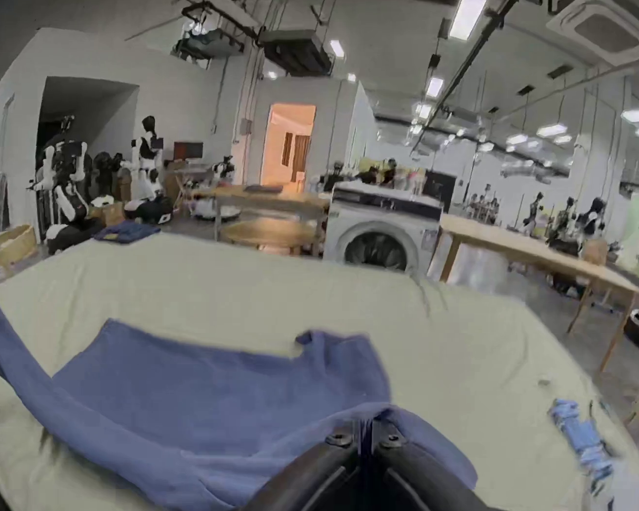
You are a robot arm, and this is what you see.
How far away does the point at (363, 348) sit from the point where this was shot?
Answer: 518 millimeters
The point at (426, 113) is how far from the camera?
Answer: 7460 millimeters
At what distance from the camera does the point at (526, 84) appear?
Answer: 5954 millimeters
distance from camera to the point at (424, 335)?
Answer: 627 millimeters
Checking: how far is the point at (475, 259) from my camera right now?
Answer: 4031 millimeters
From this vantage point, how far off is the point at (459, 287)?
Answer: 962 millimeters
If I'm looking through this camera, how far away is the point at (188, 450)?
Answer: 287 millimeters
